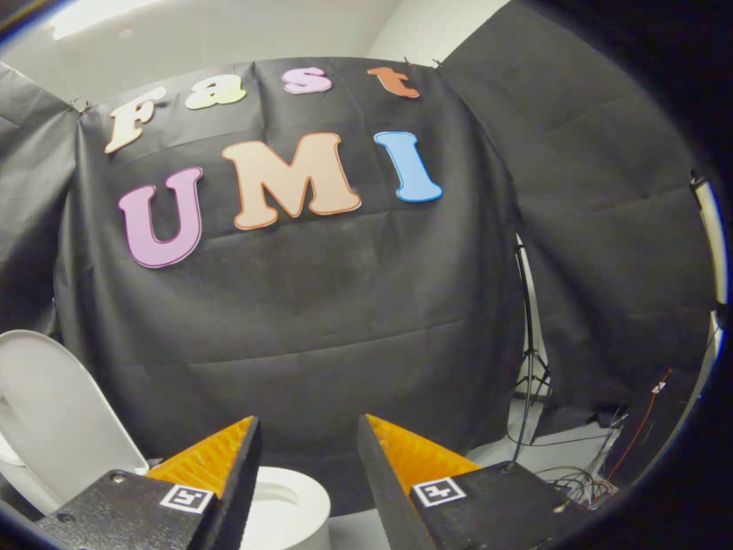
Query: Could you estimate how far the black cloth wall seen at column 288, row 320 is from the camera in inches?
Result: 26.1
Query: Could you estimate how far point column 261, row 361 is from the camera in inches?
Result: 24.6
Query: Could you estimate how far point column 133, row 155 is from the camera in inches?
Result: 24.2
